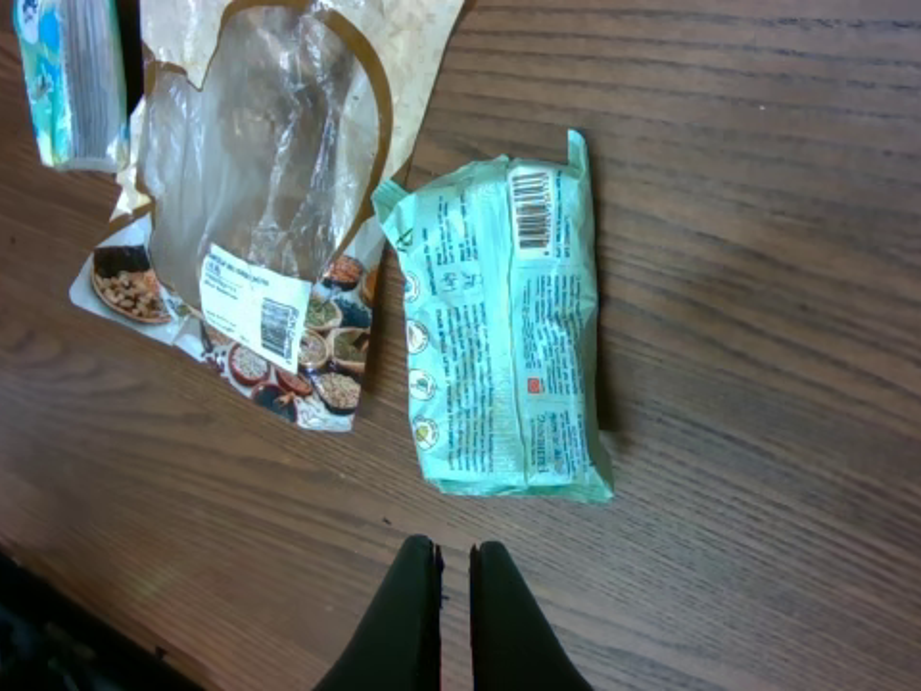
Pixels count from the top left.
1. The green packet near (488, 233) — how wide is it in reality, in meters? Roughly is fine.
0.07 meters
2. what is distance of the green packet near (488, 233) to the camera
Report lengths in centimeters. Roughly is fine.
21 centimeters
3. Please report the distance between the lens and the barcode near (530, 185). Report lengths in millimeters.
201 millimeters
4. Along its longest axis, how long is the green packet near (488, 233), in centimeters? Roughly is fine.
12 centimeters
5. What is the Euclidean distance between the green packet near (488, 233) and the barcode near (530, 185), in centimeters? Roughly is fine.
2 centimeters
